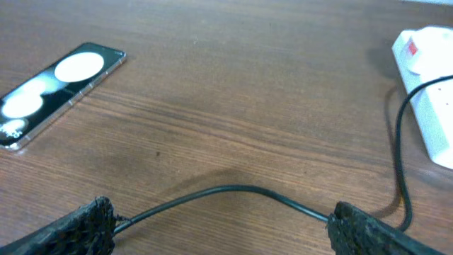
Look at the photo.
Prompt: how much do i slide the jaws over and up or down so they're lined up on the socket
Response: Slide 20.3 centimeters to the right and 0.0 centimeters up.

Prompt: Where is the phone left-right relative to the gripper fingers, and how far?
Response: That's 20.1 centimeters to the left.

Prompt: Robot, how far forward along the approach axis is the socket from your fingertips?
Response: That'd be 14.3 centimeters.

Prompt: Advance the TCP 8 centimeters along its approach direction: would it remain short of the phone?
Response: yep

